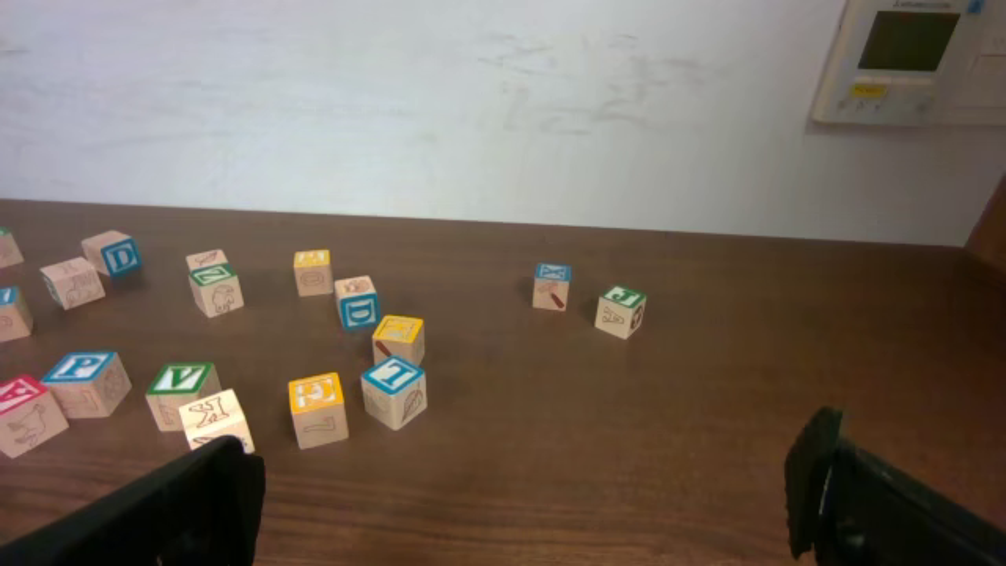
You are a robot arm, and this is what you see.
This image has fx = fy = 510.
- Length of the wooden cube at (316, 392)?
- I'd say 4.0 centimetres.
